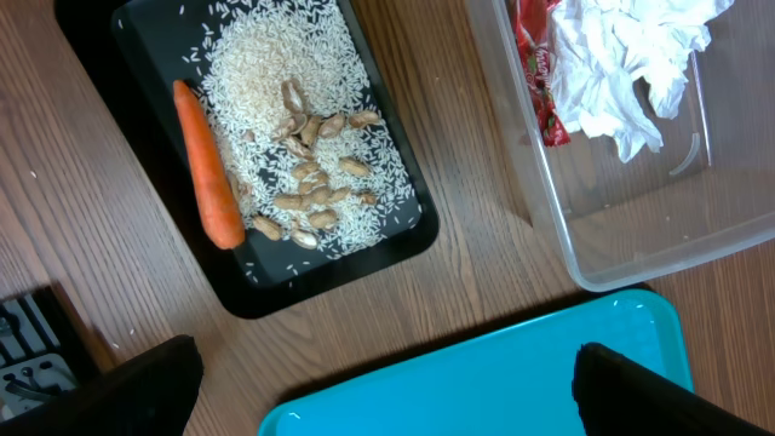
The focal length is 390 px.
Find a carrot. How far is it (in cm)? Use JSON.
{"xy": [219, 211], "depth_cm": 30.8}
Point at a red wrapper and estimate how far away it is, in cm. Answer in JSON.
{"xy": [537, 76], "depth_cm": 27.2}
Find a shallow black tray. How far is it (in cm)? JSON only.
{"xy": [138, 98], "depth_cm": 30.2}
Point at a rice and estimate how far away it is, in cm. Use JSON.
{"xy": [283, 41], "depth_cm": 29.6}
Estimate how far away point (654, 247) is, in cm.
35.6
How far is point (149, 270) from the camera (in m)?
0.346
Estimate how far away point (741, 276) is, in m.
0.366
